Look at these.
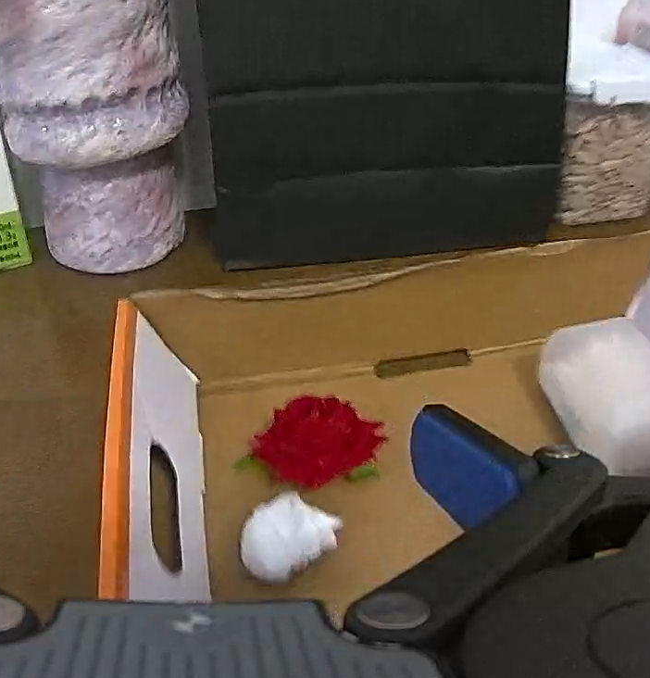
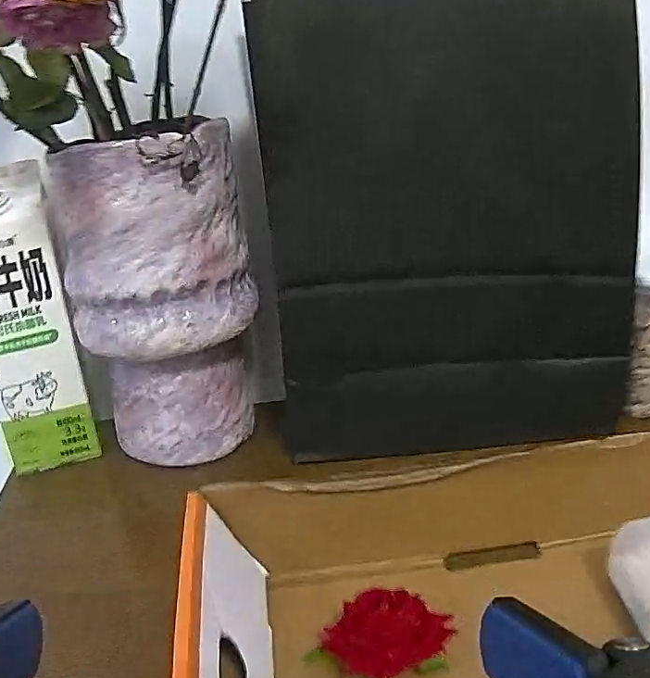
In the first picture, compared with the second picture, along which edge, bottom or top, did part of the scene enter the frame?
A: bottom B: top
A
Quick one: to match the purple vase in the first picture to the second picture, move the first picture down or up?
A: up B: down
B
